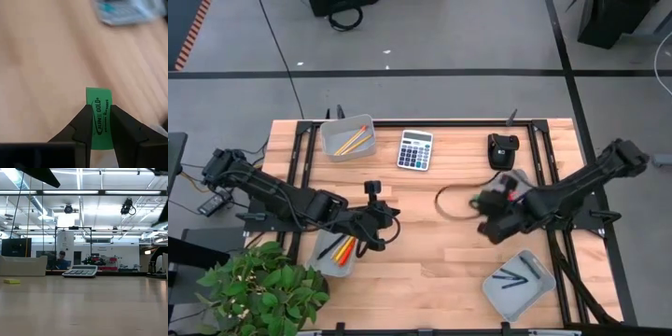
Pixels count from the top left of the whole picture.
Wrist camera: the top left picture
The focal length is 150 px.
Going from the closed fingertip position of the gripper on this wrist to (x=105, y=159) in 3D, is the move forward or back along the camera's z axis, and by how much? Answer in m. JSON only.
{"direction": "forward", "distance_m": 0.140}

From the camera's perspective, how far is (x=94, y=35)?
32.5 centimetres

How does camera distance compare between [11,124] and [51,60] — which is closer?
[11,124]

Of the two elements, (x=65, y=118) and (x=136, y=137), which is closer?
(x=136, y=137)

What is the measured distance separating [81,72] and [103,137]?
0.199 meters

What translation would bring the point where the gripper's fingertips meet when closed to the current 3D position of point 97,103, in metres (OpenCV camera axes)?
(-0.004, -0.005, 0.001)

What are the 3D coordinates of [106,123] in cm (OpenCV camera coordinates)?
(1.6, 2.7, 10.2)

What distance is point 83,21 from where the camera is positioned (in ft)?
1.078

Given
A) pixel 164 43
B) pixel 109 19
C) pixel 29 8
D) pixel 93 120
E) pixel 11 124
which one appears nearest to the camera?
pixel 93 120

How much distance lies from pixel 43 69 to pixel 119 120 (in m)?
0.213

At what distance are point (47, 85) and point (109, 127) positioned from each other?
0.182m

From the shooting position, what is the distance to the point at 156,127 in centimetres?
30.0

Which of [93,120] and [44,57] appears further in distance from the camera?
[44,57]

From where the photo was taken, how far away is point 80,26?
12.65 inches

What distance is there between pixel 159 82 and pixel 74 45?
8.23 inches

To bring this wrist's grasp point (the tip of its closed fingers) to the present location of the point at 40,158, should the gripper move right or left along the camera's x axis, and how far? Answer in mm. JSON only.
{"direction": "left", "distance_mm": 25}

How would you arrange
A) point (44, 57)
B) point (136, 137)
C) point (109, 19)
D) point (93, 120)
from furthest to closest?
point (109, 19) > point (44, 57) > point (93, 120) > point (136, 137)

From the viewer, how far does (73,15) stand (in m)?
0.325

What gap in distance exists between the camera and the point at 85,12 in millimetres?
337

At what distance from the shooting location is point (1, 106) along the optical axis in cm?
23.2

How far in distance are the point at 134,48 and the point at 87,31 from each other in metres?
0.116

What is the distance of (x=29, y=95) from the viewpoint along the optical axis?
9.81 inches

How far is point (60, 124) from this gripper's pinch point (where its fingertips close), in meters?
0.157

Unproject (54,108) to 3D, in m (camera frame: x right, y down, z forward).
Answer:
(-0.049, 0.041, 0.254)

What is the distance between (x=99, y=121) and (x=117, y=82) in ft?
0.700

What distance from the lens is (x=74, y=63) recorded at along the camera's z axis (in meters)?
0.291

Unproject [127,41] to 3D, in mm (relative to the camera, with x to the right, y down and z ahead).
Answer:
(101, -99, 348)
